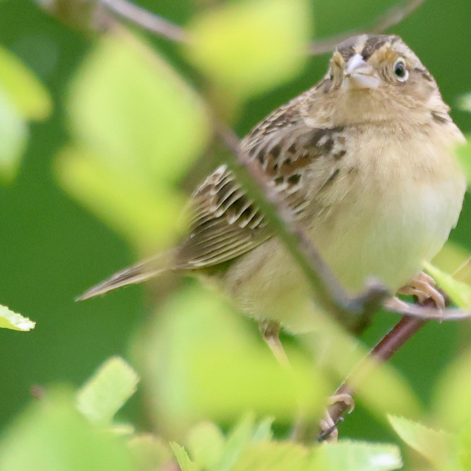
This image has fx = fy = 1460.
est. distance the bird at pixel (329, 190) to the surface at (183, 133) ... 7 inches
est. distance the surface at (73, 182) to the surface at (165, 348) ... 1 inch
deeper object, the surface at (230, 395) vs the bird at pixel (329, 190) ... the bird at pixel (329, 190)
